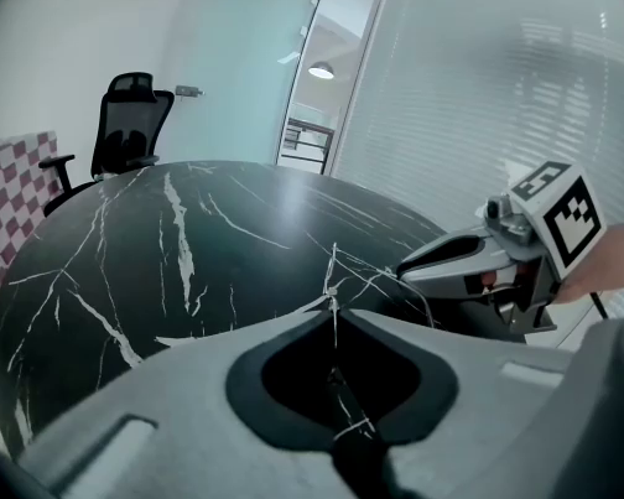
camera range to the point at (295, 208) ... 13.5 inches
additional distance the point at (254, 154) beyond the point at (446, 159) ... 41.9 inches
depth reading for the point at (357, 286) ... 7.9 inches
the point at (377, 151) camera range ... 26.1 inches
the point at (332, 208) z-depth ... 15.2 inches
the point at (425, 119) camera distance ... 18.3 inches
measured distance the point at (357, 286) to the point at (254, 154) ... 66.0 inches
